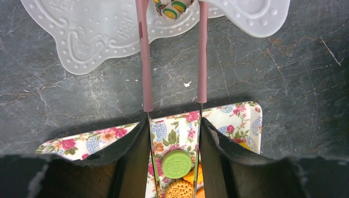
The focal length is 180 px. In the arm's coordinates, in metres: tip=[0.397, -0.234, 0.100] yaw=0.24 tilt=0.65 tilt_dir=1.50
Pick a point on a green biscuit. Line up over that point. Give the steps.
Green biscuit: at (176, 163)
Going straight down, the gripper lands at: (160, 96)
Gap right in the picture ≈ 0.018 m
Gap up in the picture ≈ -0.097 m
Picture right, in the arm's axes = (cos(yaw), sin(yaw)) = (cos(0.24), sin(0.24)) = (0.971, 0.238)
Picture up, in the arm's axes = (-sin(yaw), cos(yaw)) = (-0.238, 0.971)
Move = gap right * picture right + gap up * picture up = 0.018 * (0.971, 0.238) + (-0.097) * (-0.238, 0.971) = (0.041, -0.090) m
New position = tip + move = (0.397, -0.234) + (0.041, -0.090) = (0.438, -0.324) m
Distance to move = sqrt(0.041^2 + (-0.090)^2) = 0.099 m
Already lined up (within 0.02 m)? 0.099 >= 0.02, so no
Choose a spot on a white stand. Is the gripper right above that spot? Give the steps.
White stand: at (95, 37)
Going straight down, the gripper lands at: (160, 96)
Gap right in the picture ≈ -0.067 m
Gap up in the picture ≈ 0.071 m
Picture right, in the arm's axes = (cos(yaw), sin(yaw)) = (cos(0.24), sin(0.24)) = (0.971, 0.238)
Picture up, in the arm's axes = (-sin(yaw), cos(yaw)) = (-0.238, 0.971)
Move = gap right * picture right + gap up * picture up = -0.067 * (0.971, 0.238) + 0.071 * (-0.238, 0.971) = (-0.082, 0.053) m
New position = tip + move = (0.397, -0.234) + (-0.082, 0.053) = (0.315, -0.181) m
Distance to move = sqrt((-0.082)^2 + 0.053^2) = 0.098 m
Lined up (within 0.02 m)? 0.098 >= 0.02, so no
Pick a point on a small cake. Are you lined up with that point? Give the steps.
Small cake: at (171, 11)
Going straight down, the gripper lands at: (160, 96)
Gap right in the picture ≈ 0.005 m
Gap up in the picture ≈ 0.092 m
Picture right, in the arm's axes = (cos(yaw), sin(yaw)) = (cos(0.24), sin(0.24)) = (0.971, 0.238)
Picture up, in the arm's axes = (-sin(yaw), cos(yaw)) = (-0.238, 0.971)
Move = gap right * picture right + gap up * picture up = 0.005 * (0.971, 0.238) + 0.092 * (-0.238, 0.971) = (-0.017, 0.091) m
New position = tip + move = (0.397, -0.234) + (-0.017, 0.091) = (0.380, -0.143) m
Distance to move = sqrt((-0.017)^2 + 0.091^2) = 0.093 m
Lined up (within 0.02 m)? 0.093 >= 0.02, so no
